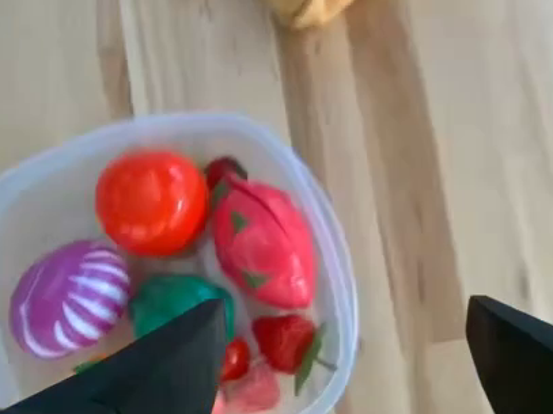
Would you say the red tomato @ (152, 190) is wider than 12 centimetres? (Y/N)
N

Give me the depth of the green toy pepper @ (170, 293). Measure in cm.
Somewhere near 20 centimetres.

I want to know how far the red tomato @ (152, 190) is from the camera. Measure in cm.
Maybe 20 centimetres.

